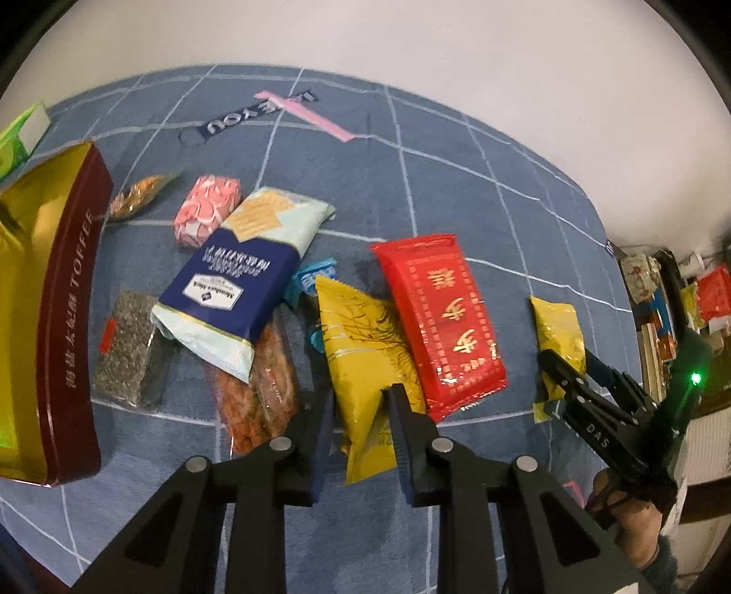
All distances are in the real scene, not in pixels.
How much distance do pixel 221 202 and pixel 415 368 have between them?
0.15 meters

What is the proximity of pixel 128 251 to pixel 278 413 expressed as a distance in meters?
0.15

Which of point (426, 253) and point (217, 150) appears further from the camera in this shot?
point (217, 150)

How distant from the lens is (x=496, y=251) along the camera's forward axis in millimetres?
233

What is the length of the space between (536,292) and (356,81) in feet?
1.13

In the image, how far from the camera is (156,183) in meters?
0.14

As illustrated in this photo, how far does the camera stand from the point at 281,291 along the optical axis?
0.13m

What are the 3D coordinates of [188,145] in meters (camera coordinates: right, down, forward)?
(-0.150, -0.149, 0.178)

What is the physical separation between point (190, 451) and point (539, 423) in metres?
0.25

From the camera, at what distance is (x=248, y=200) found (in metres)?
0.16

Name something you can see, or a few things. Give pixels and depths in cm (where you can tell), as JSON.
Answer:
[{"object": "key strap", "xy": [256, 116], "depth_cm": 20.9}, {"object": "yellow snack packet", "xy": [361, 329]}, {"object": "blue-and-white packet", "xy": [242, 283], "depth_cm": 12.3}, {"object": "dark seed bar", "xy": [127, 351], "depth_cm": 10.3}, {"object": "green box", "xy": [18, 137]}, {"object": "pink sweet", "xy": [208, 217], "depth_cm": 14.0}]

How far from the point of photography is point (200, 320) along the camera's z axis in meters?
0.11

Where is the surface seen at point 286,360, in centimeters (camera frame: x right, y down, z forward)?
(-3.7, 2.3, 13.7)

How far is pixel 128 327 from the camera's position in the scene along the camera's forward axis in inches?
4.17

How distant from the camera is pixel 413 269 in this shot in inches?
6.12

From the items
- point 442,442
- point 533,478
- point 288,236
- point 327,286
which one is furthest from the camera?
point 288,236

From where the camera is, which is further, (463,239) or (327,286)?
(463,239)

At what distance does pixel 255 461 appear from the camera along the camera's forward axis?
0.07m
